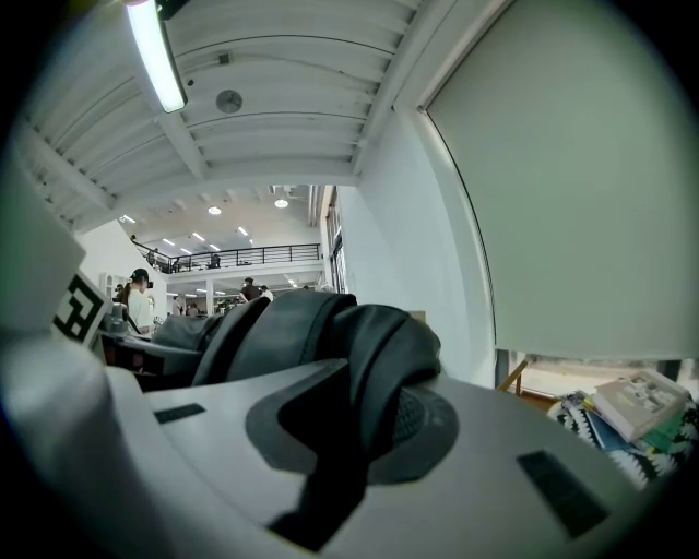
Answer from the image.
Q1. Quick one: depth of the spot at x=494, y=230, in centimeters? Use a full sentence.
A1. In this image, the depth of the spot at x=494, y=230 is roughly 65.2 centimeters.

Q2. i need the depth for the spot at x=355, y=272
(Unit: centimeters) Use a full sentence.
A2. The spot at x=355, y=272 appears at a camera distance of 218.9 centimeters.

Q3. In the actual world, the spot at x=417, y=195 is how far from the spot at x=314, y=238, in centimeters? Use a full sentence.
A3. Taking depth into account, the spot at x=417, y=195 and the spot at x=314, y=238 are 416.3 centimeters apart.

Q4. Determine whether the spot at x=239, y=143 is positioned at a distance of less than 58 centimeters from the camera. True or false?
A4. False

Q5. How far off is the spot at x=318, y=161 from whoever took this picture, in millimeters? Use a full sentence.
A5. The range from the camera to the spot at x=318, y=161 is 1595 millimeters.

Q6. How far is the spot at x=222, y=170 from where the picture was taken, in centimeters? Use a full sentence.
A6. From the lens, the spot at x=222, y=170 is about 129.5 centimeters away.

